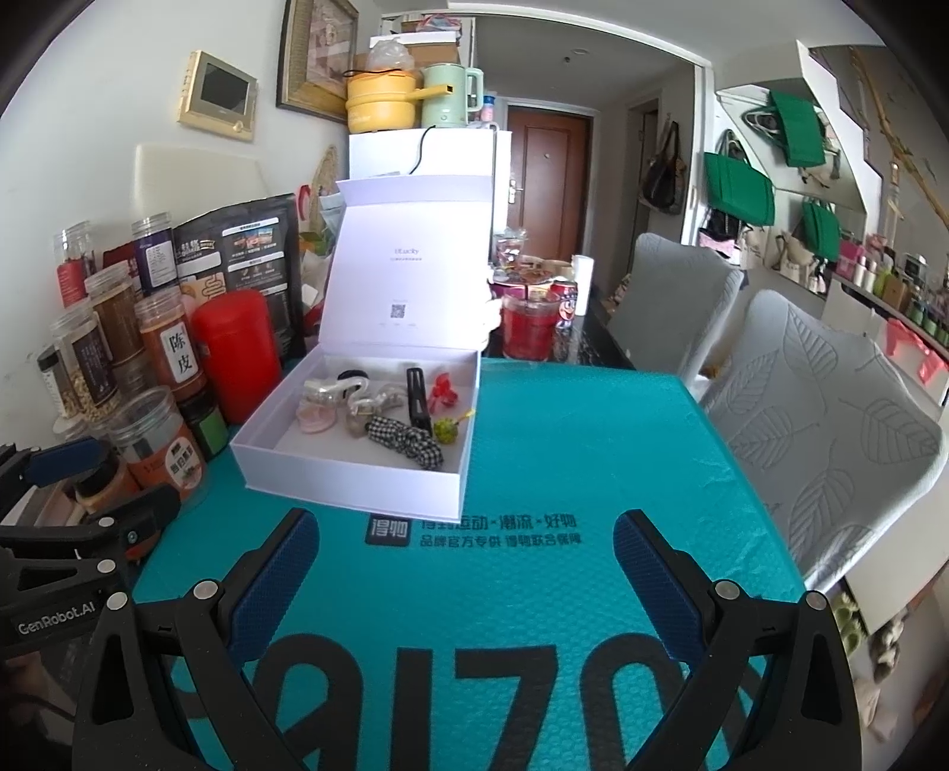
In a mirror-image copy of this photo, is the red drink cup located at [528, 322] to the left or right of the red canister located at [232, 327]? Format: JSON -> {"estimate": "left"}
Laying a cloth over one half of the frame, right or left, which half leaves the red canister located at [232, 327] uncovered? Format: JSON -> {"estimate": "right"}
